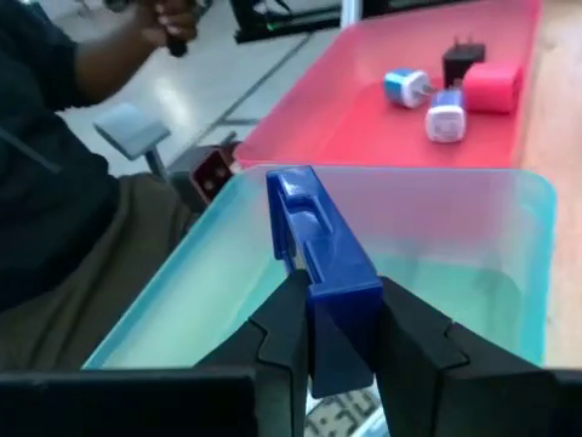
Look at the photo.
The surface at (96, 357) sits 7.6 in from the camera.
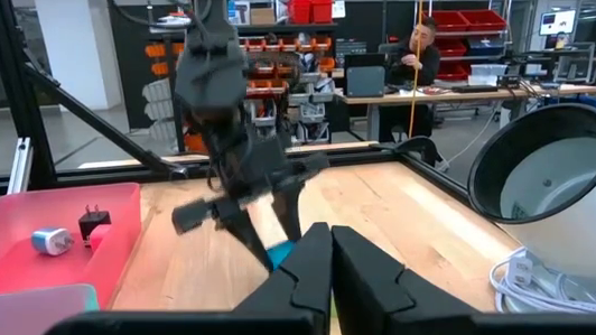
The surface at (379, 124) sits 101.8 in from the camera.
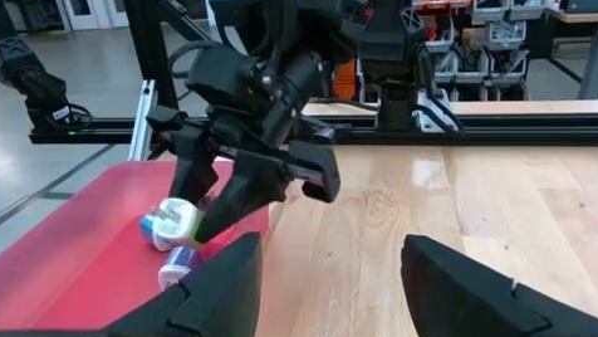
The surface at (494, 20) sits 74.3 in from the camera.
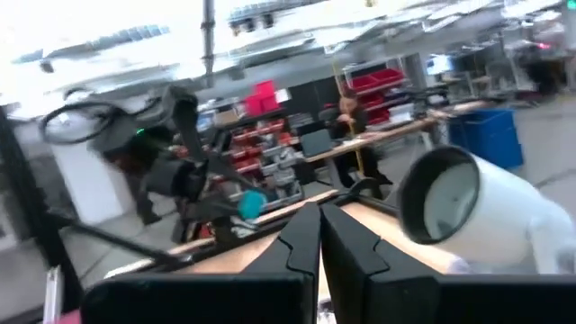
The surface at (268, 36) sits 174.6 in from the camera.
